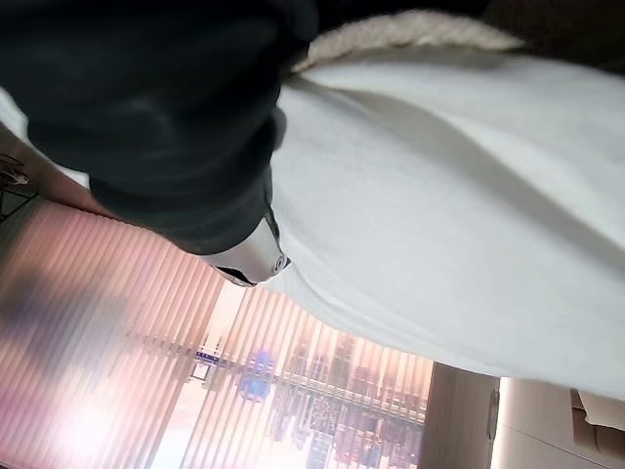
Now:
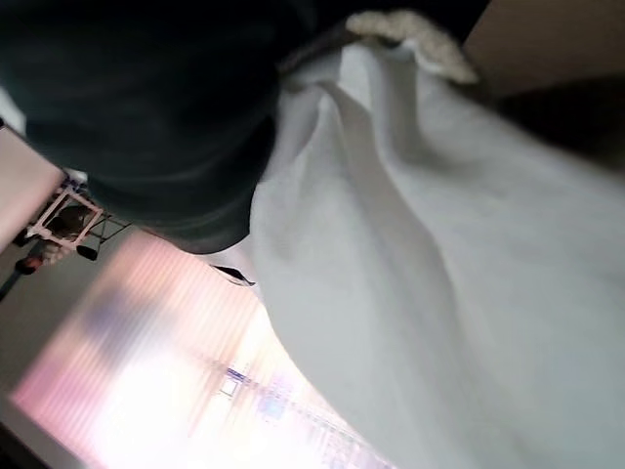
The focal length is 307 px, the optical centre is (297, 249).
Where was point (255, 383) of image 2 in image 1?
[231, 363]
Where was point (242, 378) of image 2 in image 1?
[215, 360]
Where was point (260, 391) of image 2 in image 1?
[238, 370]
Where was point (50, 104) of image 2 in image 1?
on the gripper
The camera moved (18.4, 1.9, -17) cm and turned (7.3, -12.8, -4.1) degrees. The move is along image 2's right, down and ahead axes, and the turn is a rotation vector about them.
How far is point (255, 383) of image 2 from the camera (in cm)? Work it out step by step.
In image 1: (231, 363)
Lens distortion: small
Corrected for the turn = (231, 363) rotated by (-7.3, 12.8, 4.1) degrees = (289, 404)
Parallax in x = 289 − 255 = 34 px
Pixels from centre = 289 − 297 = -8 px
Depth = (focal length × move right − pixels from centre × move ahead) ÷ parallax = (307 × 18.4 − (-8) × (-17)) ÷ 34 = (5648.8 − 136) ÷ 34 = 5512.8 ÷ 34 = 162.1 cm
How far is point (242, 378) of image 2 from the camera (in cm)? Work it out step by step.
In image 1: (215, 360)
Lens distortion: small
Corrected for the turn = (215, 360) rotated by (-7.3, 12.8, 4.1) degrees = (274, 398)
Parallax in x = 274 − 242 = 32 px
Pixels from centre = 274 − 297 = -23 px
Depth = (focal length × move right − pixels from centre × move ahead) ÷ parallax = (307 × 18.4 − (-23) × (-17)) ÷ 32 = (5648.8 − 391) ÷ 32 = 5257.8 ÷ 32 = 164.3 cm
